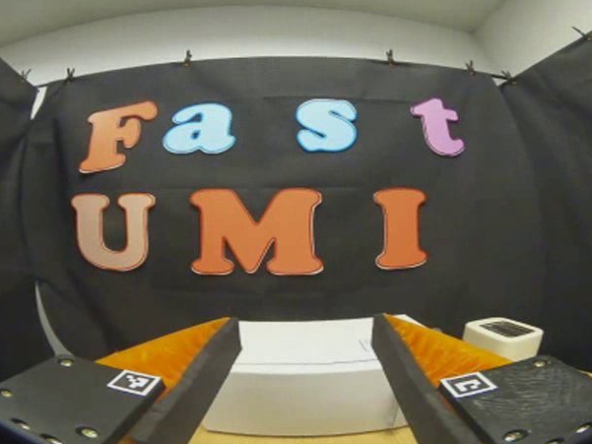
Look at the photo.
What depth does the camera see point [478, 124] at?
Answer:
About 36.4 in.
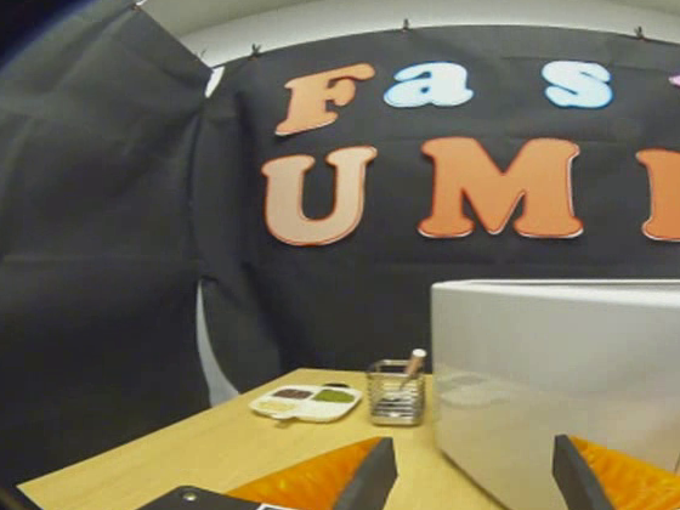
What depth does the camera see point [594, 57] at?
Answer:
About 33.2 in.
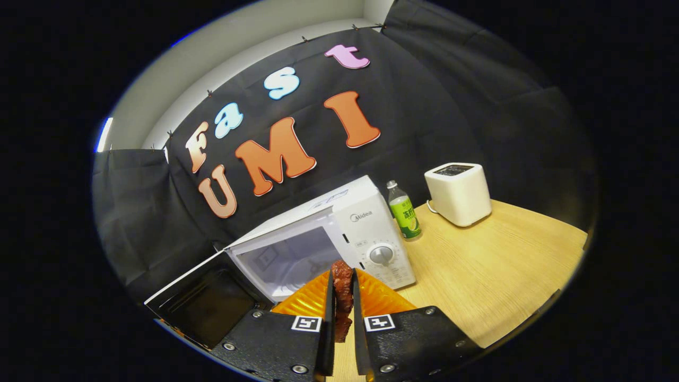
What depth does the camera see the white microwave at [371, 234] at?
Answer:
About 10.3 in.
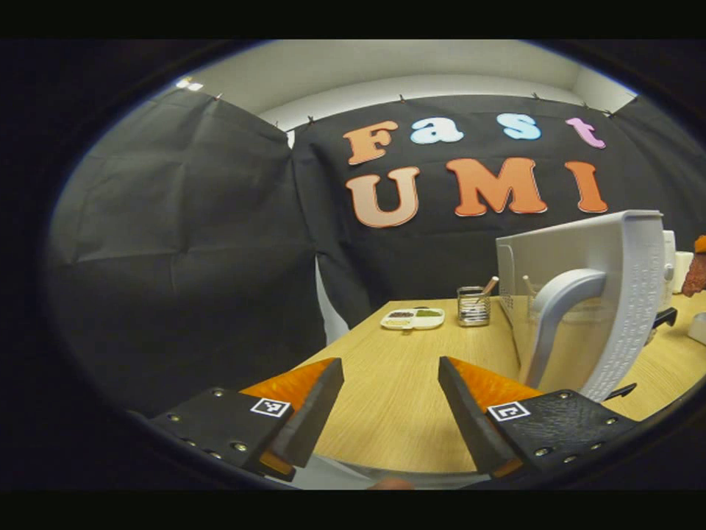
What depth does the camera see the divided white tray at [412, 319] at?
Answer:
About 24.6 in.
